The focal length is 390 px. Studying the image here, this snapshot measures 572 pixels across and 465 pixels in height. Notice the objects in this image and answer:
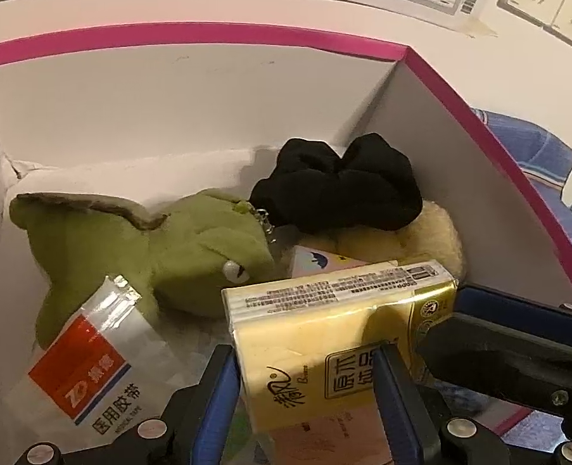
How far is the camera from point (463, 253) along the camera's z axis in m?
0.236

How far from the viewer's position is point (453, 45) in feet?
1.005

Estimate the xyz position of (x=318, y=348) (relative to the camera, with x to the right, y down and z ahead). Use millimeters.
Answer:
(10, 34, 112)

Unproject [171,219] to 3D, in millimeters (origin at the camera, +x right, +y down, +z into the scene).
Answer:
(-52, -6, 171)

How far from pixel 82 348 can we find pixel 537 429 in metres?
0.281

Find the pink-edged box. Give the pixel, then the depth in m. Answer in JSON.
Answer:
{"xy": [193, 35], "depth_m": 0.205}

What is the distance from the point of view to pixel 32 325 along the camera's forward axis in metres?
0.179

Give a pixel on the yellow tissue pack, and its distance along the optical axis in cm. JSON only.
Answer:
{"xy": [339, 342], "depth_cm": 11.3}

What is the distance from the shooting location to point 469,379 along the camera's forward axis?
0.089 meters

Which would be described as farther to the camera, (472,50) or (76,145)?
(472,50)

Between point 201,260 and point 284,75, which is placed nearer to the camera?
point 201,260

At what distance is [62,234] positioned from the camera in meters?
0.147

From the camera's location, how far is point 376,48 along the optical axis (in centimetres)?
25.0

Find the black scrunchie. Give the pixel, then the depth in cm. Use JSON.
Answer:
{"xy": [339, 187], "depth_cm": 21.4}

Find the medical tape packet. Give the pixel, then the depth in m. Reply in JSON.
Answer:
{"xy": [88, 374], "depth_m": 0.136}

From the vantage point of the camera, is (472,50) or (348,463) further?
(472,50)

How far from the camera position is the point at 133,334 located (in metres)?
0.150

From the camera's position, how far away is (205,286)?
16.9cm

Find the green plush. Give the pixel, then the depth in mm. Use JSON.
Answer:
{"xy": [155, 247], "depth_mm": 164}

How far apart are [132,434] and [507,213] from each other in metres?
0.218

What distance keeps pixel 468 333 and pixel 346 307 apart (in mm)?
36

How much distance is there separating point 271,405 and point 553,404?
3.28 inches
